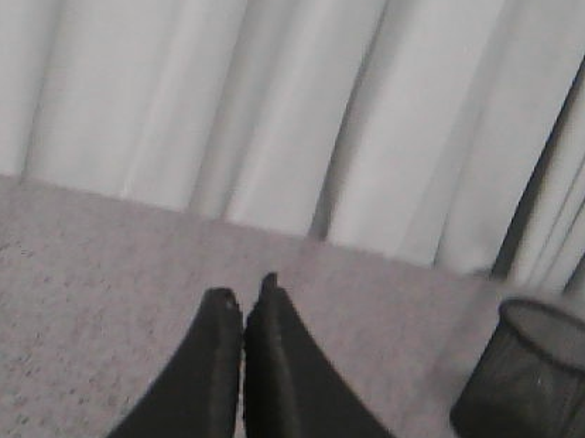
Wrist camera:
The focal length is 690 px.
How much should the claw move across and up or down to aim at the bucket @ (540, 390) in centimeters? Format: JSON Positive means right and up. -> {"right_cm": 19.2, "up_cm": -23.7}
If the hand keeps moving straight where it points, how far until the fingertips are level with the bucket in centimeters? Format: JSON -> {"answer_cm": 26.7}
